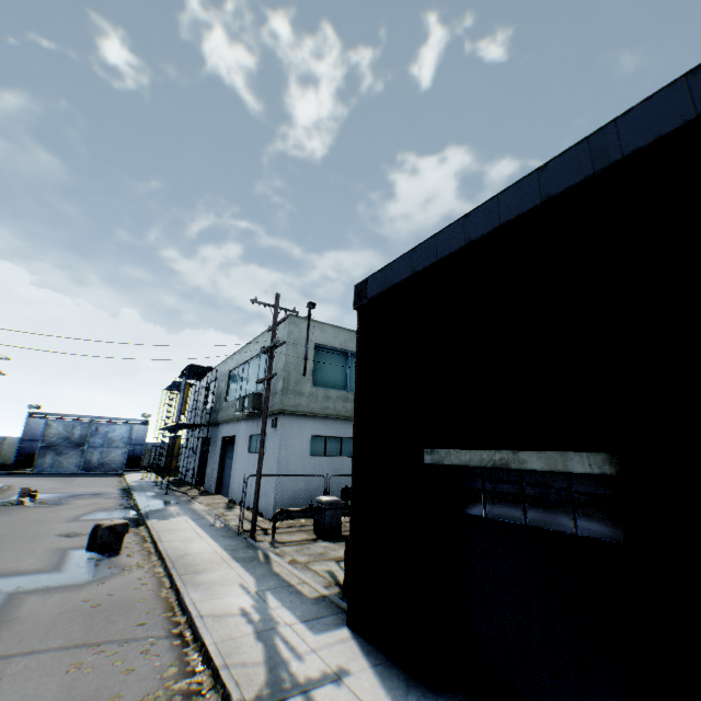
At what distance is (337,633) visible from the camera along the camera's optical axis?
639 cm

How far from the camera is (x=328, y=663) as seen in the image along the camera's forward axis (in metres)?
5.49

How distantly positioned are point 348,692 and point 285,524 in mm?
11590

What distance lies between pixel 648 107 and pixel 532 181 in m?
0.93

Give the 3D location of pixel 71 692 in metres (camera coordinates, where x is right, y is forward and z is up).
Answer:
(-3.91, 4.91, -4.80)

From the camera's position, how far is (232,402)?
24156 millimetres

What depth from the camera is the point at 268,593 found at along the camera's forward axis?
8.07m

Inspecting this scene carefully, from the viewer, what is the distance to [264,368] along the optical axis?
20.3 m

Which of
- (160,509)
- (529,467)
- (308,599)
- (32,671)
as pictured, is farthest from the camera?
(160,509)

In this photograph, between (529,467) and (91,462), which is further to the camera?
(91,462)

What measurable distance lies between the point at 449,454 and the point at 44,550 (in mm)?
13614

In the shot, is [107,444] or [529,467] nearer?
[529,467]

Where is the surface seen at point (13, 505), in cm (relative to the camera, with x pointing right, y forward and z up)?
(-1788, 1861, -823)

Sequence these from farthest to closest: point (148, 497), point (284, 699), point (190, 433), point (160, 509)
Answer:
point (190, 433), point (148, 497), point (160, 509), point (284, 699)

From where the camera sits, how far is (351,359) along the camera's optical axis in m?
20.1

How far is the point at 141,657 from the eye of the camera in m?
5.79

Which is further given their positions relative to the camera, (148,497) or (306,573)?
(148,497)

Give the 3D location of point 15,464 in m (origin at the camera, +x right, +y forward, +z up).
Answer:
(-34.70, 36.34, -11.87)

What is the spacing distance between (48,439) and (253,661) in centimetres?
4567

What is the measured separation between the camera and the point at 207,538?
12.7 metres

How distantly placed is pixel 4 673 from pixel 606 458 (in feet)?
29.1

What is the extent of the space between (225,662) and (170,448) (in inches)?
967

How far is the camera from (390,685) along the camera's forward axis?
5027 mm
